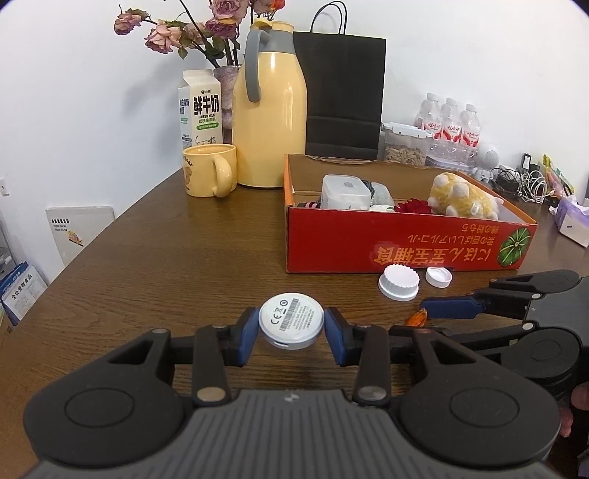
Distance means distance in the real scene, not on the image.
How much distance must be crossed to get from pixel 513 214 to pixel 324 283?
0.298 m

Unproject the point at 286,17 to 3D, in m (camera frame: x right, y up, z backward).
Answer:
(-0.017, 0.576, -0.514)

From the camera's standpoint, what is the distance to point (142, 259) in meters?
0.288

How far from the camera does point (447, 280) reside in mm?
255

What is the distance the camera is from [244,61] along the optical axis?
1.142 feet

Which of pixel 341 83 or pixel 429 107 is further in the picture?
pixel 429 107

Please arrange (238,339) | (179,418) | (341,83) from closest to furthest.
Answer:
(179,418) < (238,339) < (341,83)

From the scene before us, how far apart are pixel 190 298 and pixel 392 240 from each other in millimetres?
197

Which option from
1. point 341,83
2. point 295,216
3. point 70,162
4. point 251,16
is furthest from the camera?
point 70,162

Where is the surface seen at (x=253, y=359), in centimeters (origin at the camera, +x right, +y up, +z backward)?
(-2.9, -8.2, -18.7)

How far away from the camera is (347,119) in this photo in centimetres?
55.2

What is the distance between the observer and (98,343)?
0.178 m

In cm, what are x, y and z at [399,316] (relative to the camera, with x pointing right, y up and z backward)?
(9.4, -6.2, -22.6)

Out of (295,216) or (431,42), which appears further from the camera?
(431,42)

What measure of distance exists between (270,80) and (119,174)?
2.076ft

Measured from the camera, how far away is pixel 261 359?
7.33 inches

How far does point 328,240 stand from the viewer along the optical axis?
251 mm

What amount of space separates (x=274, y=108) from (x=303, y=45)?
223 millimetres

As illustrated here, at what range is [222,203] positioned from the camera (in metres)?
0.429

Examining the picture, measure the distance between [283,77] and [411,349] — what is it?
0.451 m

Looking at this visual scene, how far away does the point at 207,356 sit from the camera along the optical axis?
78mm

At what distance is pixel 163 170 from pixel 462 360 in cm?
84.3

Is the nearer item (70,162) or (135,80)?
(135,80)
